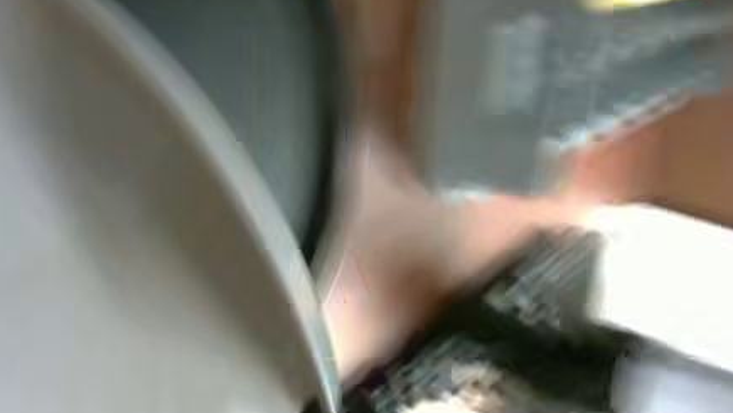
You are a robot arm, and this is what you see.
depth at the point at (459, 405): 0.544 m
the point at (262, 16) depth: 0.278 m
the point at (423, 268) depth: 0.478 m
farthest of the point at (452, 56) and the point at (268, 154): the point at (452, 56)
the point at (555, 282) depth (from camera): 0.674 m
